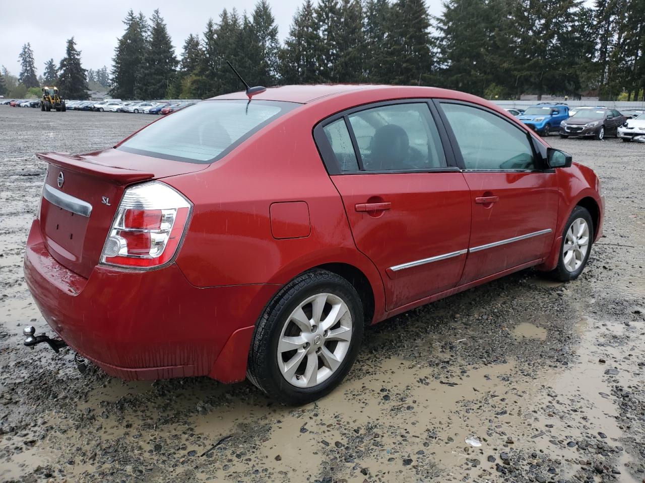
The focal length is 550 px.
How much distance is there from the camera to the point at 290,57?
71062 mm

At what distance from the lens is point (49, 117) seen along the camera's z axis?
138 feet

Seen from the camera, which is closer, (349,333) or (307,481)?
(307,481)

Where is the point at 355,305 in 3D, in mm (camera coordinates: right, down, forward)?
(174, 341, 2926)

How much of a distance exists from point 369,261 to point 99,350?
1.40 meters

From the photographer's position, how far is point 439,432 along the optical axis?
8.64 ft

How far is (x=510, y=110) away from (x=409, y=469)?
33736 millimetres

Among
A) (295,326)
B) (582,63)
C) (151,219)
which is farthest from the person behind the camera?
(582,63)

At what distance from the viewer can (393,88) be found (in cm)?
339

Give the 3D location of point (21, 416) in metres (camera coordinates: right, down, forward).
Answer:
(-1.49, 0.87, 2.71)

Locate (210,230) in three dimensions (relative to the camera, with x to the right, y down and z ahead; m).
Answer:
(-0.48, -0.05, 2.34)

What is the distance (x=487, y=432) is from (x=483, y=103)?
2.34m

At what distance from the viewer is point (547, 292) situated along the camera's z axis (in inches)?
180

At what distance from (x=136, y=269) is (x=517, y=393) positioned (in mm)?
2100

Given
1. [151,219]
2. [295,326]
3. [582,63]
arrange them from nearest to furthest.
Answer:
[151,219]
[295,326]
[582,63]

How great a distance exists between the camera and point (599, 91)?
5650 centimetres

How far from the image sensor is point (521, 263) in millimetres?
4191

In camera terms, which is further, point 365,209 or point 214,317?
point 365,209

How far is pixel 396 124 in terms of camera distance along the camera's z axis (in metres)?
3.28

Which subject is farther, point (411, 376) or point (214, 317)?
point (411, 376)

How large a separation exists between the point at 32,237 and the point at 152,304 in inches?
51.1

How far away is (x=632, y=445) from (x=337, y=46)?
237 feet

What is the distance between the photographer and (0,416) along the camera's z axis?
271cm
